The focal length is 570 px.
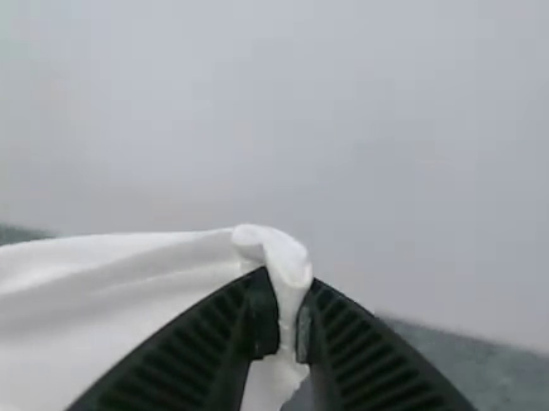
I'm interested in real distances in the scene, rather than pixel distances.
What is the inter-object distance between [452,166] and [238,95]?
0.179 m

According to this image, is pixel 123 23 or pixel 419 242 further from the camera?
pixel 419 242

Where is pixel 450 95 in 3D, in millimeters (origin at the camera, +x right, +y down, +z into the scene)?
(129, -80, 405)

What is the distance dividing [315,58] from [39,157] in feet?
0.798

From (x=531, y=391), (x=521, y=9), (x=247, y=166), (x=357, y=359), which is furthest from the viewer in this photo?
(x=531, y=391)

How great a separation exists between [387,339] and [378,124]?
0.341m

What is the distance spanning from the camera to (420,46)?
38.2cm

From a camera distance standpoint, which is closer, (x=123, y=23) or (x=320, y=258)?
(x=123, y=23)

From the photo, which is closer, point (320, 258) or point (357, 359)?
point (357, 359)

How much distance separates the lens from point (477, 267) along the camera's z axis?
1.722 feet

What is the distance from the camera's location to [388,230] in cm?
50.4

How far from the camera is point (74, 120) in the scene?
45.6 cm

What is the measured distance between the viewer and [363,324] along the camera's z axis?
110 millimetres

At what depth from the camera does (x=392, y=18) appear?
370 millimetres

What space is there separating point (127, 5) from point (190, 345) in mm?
335

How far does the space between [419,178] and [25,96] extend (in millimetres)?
311

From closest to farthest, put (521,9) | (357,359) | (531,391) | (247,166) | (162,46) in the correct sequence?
1. (357,359)
2. (521,9)
3. (162,46)
4. (247,166)
5. (531,391)

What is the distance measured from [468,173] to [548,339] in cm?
25.0

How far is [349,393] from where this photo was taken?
9.4 cm

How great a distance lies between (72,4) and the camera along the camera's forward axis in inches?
15.36

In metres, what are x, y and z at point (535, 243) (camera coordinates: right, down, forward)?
(0.235, 0.034, 0.497)

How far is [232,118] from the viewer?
43.9 cm

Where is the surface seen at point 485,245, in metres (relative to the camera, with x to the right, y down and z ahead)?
(0.191, 0.037, 0.506)
